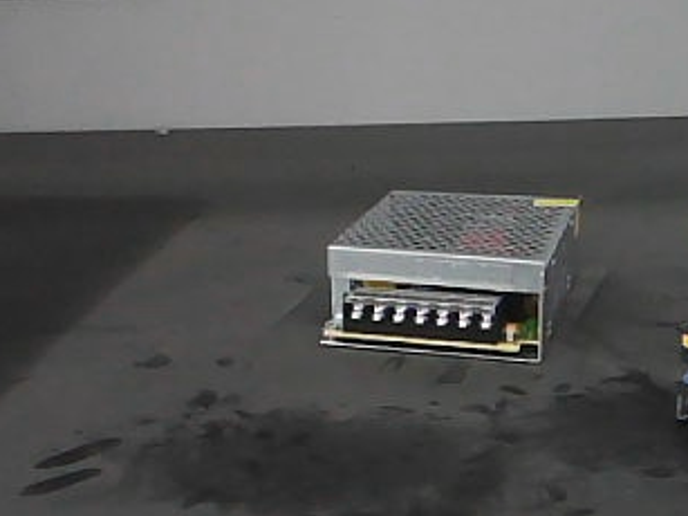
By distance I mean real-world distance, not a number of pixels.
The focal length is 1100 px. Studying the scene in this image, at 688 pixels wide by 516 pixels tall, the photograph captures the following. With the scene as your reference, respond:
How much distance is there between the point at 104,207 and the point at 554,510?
1.515ft

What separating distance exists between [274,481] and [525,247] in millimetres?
168

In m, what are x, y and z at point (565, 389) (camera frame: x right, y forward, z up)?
(0.087, 0.429, -0.052)

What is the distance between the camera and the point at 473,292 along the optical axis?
47.2cm

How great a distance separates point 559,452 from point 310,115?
0.639 meters

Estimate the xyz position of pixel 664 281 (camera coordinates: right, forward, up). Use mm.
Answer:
(161, 548, -12)

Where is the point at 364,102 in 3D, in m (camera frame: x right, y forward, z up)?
(0.018, 0.975, 0.136)

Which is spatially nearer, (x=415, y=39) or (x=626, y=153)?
(x=626, y=153)

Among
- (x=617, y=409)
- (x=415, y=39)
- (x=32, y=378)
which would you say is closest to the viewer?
(x=617, y=409)

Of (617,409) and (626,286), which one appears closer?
(617,409)

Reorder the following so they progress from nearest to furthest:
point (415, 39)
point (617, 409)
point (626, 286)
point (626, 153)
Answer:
point (617, 409) → point (626, 286) → point (626, 153) → point (415, 39)

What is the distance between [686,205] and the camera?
2.252ft

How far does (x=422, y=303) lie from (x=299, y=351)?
0.189 ft

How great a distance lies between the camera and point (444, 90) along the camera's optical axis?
96.9 centimetres

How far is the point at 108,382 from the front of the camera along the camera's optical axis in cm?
45.4

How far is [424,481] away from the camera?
36.4 centimetres

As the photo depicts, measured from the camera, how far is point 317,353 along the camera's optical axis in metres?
0.474

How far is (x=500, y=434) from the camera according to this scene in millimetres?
395

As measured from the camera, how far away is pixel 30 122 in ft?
3.246

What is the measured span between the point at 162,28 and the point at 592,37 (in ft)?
1.201

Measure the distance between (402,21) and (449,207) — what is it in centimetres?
43.9

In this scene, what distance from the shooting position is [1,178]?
0.824 meters

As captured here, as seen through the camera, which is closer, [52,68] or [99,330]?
[99,330]
